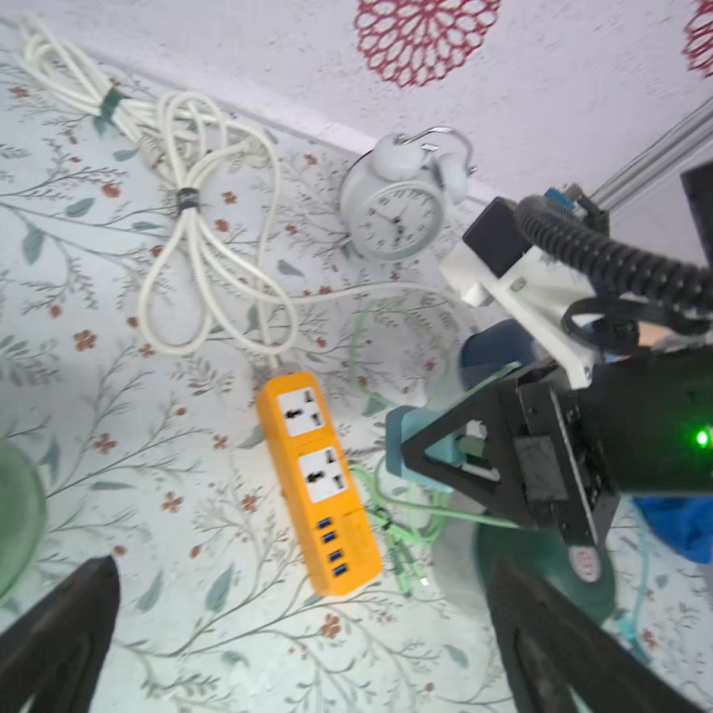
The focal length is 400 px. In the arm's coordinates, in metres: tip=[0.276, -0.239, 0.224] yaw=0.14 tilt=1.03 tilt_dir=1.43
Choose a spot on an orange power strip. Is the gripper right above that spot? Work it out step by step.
Orange power strip: at (323, 498)
Going straight down, the gripper lands at: (180, 584)
Error right in the image: about 0.093 m
Error up in the image: about 0.053 m
Image right, in the arm's axes = (cos(yaw), sin(yaw)) = (cos(0.14), sin(0.14)) = (0.990, 0.140)
Image up, in the arm's axes = (-sin(yaw), cos(yaw)) = (-0.140, 0.990)
Move = error right * image right + error up * image up = 0.093 * (0.990, 0.140) + 0.053 * (-0.140, 0.990) = (0.085, 0.065) m
Goal = tip + move = (0.276, -0.239) + (0.085, 0.065) = (0.361, -0.174) m
Length of the move = sqrt(0.085^2 + 0.065^2) = 0.107 m
Lined up (within 0.02 m)? 0.107 >= 0.02, so no
